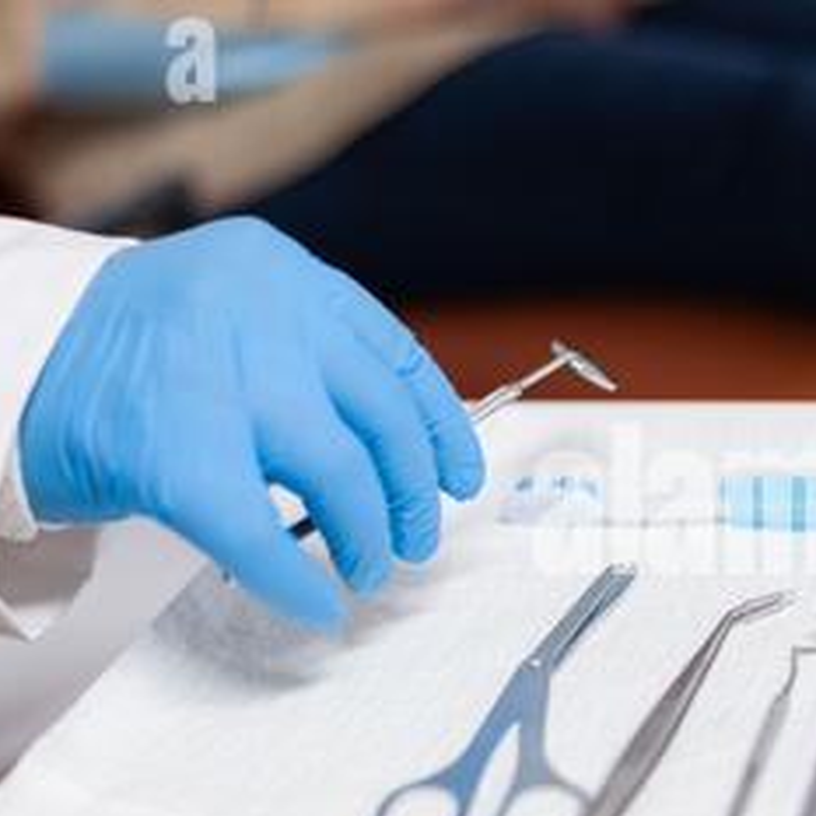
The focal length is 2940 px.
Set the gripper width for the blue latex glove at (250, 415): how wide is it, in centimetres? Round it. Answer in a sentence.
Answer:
The real width of the blue latex glove at (250, 415) is roughly 9 cm.
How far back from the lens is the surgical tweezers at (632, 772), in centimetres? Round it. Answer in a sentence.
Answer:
The camera sees the surgical tweezers at (632, 772) at a depth of 78 cm.
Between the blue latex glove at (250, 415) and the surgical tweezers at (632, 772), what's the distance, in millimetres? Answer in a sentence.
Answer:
The straight-line distance between the blue latex glove at (250, 415) and the surgical tweezers at (632, 772) is 163 mm.
